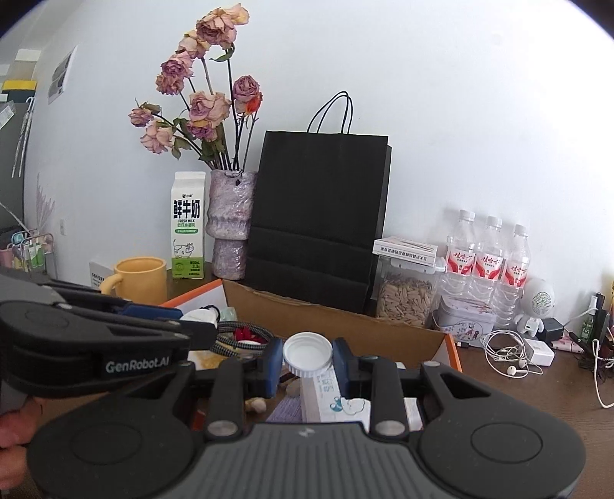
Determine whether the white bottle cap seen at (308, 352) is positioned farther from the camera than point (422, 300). No
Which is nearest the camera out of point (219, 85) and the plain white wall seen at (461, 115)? The plain white wall seen at (461, 115)
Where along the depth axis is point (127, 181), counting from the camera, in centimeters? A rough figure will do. Approximately 83 centimeters
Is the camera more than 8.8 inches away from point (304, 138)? Yes
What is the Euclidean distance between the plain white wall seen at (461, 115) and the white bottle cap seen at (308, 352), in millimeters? Approximately 576 millimeters
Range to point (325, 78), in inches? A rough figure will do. Approximately 21 inches
